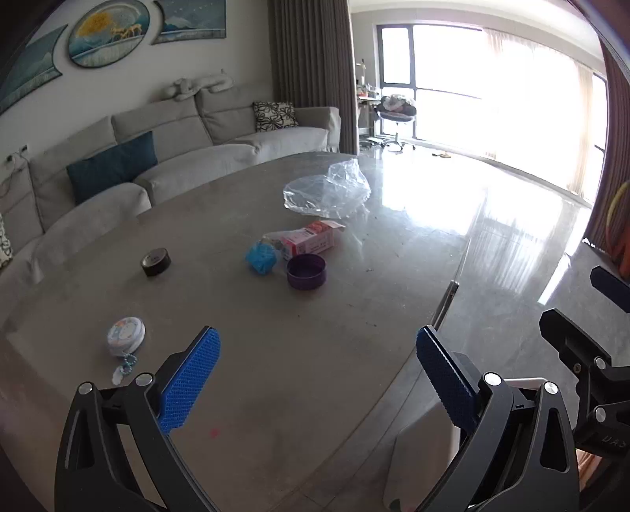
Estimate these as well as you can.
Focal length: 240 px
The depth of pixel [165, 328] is 0.223 metres.
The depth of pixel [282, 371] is 0.188 metres.
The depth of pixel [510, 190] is 1.804 metres.
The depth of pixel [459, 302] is 0.767 metres.
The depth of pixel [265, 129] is 1.816 metres.
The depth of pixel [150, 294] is 0.267 metres.
